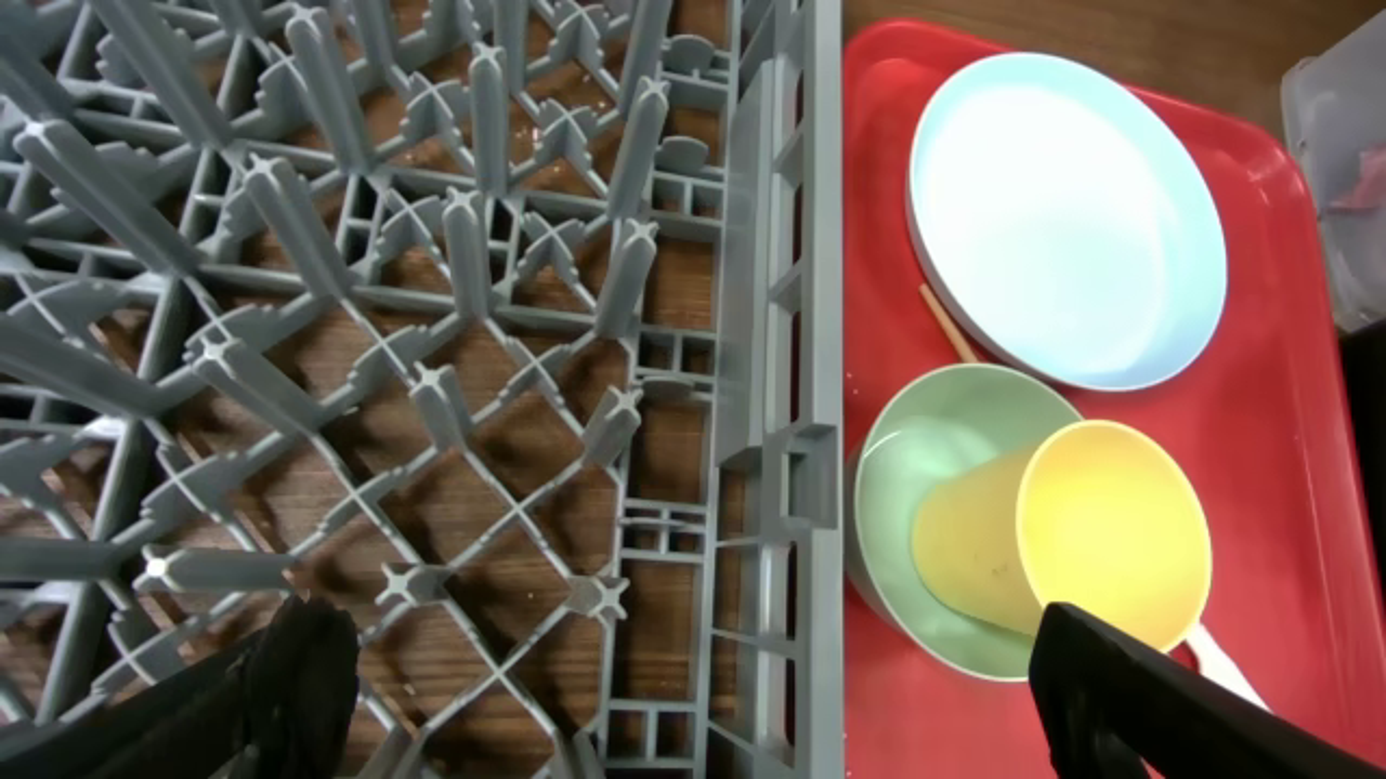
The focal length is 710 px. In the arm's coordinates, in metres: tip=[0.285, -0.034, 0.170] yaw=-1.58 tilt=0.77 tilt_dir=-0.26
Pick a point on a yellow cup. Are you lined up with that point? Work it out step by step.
Yellow cup: pixel (1116, 539)
Where the gripper would land if it went straight down: (589, 612)
Offset right in the image ≈ 0.187 m
Offset up in the image ≈ 0.026 m
Image right, in the arm's axes = (cos(yaw), sin(yaw)) = (cos(-1.58), sin(-1.58)) = (-0.009, -1.000)
Image up, in the arm's axes = (-sin(yaw), cos(yaw)) = (1.000, -0.009)
Move = offset right × image right + offset up × image up = 0.187 × (-0.009, -1.000) + 0.026 × (1.000, -0.009) = (0.024, -0.187) m
New position = tip + move = (0.285, -0.034) + (0.024, -0.187) = (0.309, -0.221) m
Distance to move = √(0.024² + (-0.187)²) = 0.189 m
Lined up (within 0.02 m)? 0.189 ≥ 0.02, so no
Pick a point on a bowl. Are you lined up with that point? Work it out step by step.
Bowl: pixel (910, 468)
Where the gripper would land if it went straight down: (589, 612)
Offset right in the image ≈ 0.140 m
Offset up in the image ≈ 0.060 m
Image right, in the arm's axes = (cos(yaw), sin(yaw)) = (cos(-1.58), sin(-1.58)) = (-0.009, -1.000)
Image up, in the arm's axes = (-sin(yaw), cos(yaw)) = (1.000, -0.009)
Move = offset right × image right + offset up × image up = 0.140 × (-0.009, -1.000) + 0.060 × (1.000, -0.009) = (0.059, -0.141) m
New position = tip + move = (0.285, -0.034) + (0.059, -0.141) = (0.344, -0.175) m
Distance to move = √(0.059² + (-0.141)²) = 0.153 m
Lined up (within 0.02 m)? 0.153 ≥ 0.02, so no
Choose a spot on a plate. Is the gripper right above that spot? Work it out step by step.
Plate: pixel (1064, 217)
Where the gripper would land if it went straight down: (589, 612)
Offset right in the image ≈ 0.241 m
Offset up in the image ≈ 0.197 m
Image right, in the arm's axes = (cos(yaw), sin(yaw)) = (cos(-1.58), sin(-1.58)) = (-0.009, -1.000)
Image up, in the arm's axes = (-sin(yaw), cos(yaw)) = (1.000, -0.009)
Move = offset right × image right + offset up × image up = 0.241 × (-0.009, -1.000) + 0.197 × (1.000, -0.009) = (0.195, -0.243) m
New position = tip + move = (0.285, -0.034) + (0.195, -0.243) = (0.480, -0.277) m
Distance to move = √(0.195² + (-0.243)²) = 0.312 m
Lined up (within 0.02 m)? 0.312 ≥ 0.02, so no
